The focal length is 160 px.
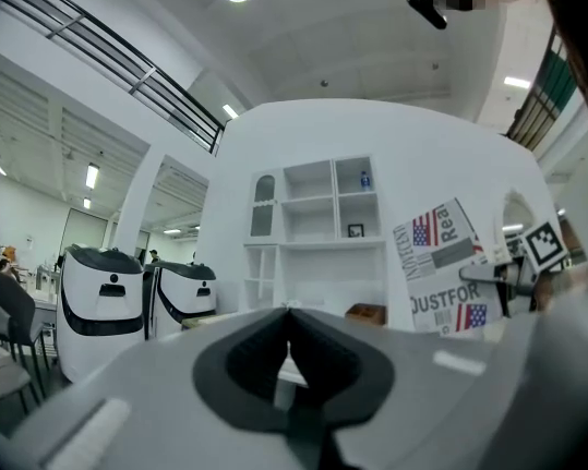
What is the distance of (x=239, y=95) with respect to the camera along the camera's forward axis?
297.8cm

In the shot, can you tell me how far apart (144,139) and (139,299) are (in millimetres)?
1858

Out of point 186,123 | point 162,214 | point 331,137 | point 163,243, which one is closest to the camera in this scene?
point 331,137

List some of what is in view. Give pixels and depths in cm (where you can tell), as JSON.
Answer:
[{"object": "book", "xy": [444, 265]}, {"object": "shelf", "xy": [314, 209], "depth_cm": 135.0}]

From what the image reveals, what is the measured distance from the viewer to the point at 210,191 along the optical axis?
2.233 meters

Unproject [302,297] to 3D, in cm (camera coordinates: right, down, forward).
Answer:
(7.3, 50.3, 128.9)

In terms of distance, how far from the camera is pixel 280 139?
1.897 m

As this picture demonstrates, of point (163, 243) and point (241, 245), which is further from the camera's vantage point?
point (163, 243)

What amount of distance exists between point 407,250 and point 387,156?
4.521 feet

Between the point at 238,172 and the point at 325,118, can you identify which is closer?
the point at 325,118

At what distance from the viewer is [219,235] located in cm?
190.9

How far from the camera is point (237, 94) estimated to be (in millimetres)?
2948

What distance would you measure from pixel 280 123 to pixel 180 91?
6.169 ft

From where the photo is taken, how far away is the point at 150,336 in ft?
3.430

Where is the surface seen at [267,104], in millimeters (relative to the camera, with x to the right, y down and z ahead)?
(-426, -2270, 2350)

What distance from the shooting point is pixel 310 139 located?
1712mm

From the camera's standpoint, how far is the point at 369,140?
1438 millimetres

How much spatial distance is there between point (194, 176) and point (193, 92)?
2.279 metres
